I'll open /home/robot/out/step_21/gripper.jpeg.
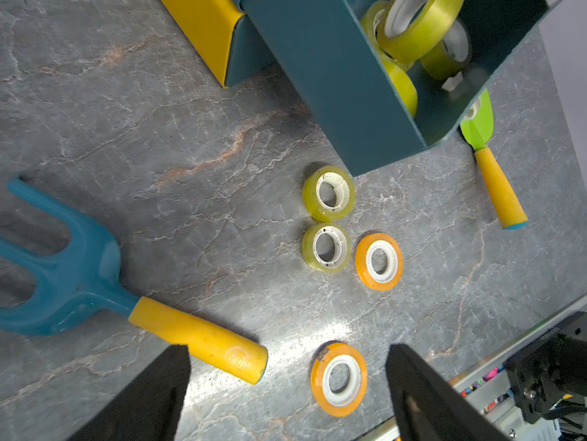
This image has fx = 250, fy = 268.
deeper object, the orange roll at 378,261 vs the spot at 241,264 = The orange roll at 378,261.
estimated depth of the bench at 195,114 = 21 centimeters.
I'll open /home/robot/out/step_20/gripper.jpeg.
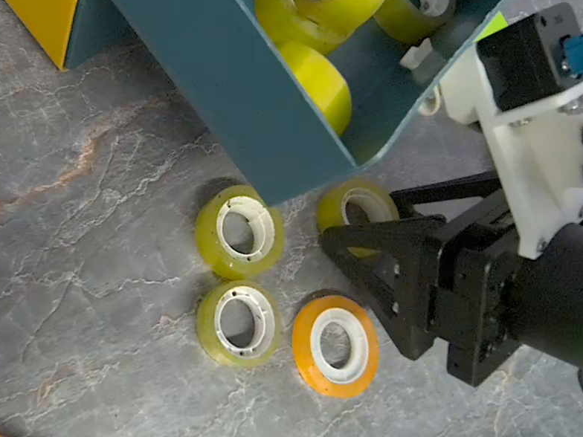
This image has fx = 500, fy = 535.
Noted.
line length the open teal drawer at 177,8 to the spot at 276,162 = 7 centimeters.
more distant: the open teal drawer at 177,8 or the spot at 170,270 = The spot at 170,270.
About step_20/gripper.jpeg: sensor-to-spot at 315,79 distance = 19 centimeters.
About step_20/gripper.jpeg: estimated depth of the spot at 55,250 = 24 centimeters.
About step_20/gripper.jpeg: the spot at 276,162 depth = 20 centimeters.
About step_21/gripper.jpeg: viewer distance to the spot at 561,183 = 42 centimeters.
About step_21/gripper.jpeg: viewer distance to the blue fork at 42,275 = 14 centimeters.
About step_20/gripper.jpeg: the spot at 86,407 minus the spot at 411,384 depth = -11 centimeters.
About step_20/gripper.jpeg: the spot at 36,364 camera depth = 22 centimeters.
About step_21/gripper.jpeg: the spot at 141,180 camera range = 19 centimeters.
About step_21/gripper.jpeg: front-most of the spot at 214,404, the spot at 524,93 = The spot at 214,404.
